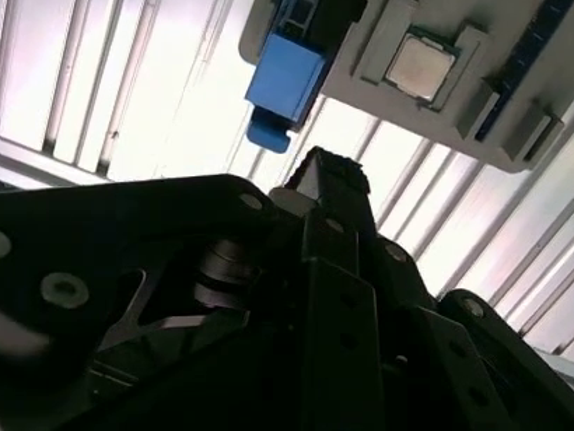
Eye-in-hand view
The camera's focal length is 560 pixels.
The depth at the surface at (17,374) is 7 cm.
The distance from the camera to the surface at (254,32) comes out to 34 cm.
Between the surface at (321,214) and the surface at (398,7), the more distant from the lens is the surface at (398,7).
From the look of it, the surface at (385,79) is 35 cm from the camera.
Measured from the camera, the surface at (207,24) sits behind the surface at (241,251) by 23 cm.
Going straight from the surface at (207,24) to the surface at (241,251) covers 27 cm.
